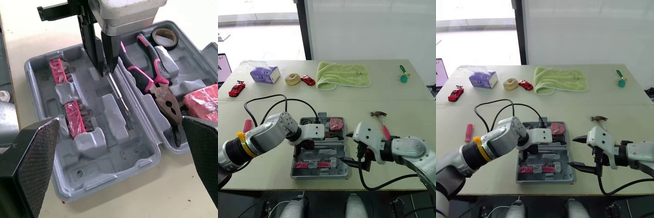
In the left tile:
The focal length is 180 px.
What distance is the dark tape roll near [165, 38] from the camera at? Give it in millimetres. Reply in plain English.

Depth: 290 millimeters.

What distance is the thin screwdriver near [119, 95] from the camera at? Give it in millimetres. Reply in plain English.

Depth: 230 millimeters.

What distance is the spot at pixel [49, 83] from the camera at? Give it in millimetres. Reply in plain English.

Depth: 252 millimeters.

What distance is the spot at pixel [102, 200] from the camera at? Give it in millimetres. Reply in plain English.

Depth: 191 millimeters.

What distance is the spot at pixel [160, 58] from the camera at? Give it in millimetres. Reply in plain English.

Depth: 265 millimeters.

